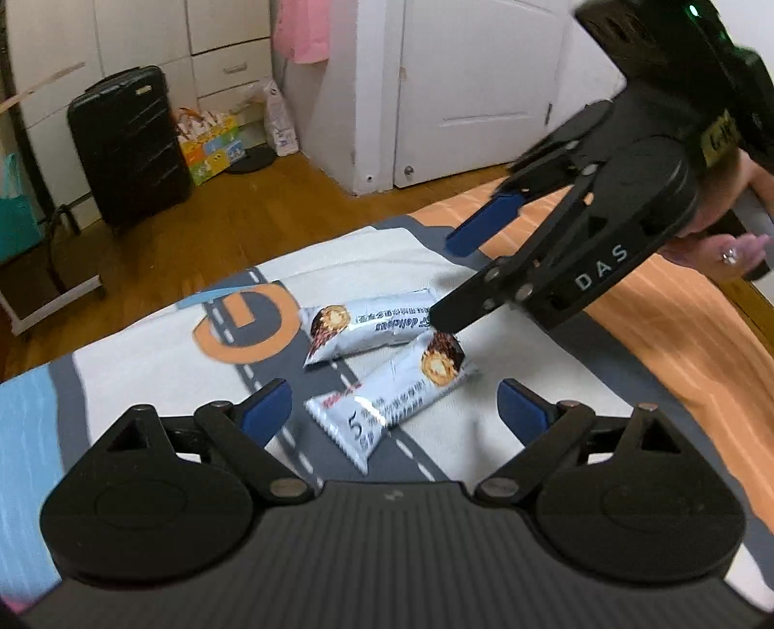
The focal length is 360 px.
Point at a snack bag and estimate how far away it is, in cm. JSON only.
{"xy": [348, 328], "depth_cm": 21.6}
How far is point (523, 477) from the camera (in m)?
0.06
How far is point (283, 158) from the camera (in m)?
1.38
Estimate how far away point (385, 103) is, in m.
0.98
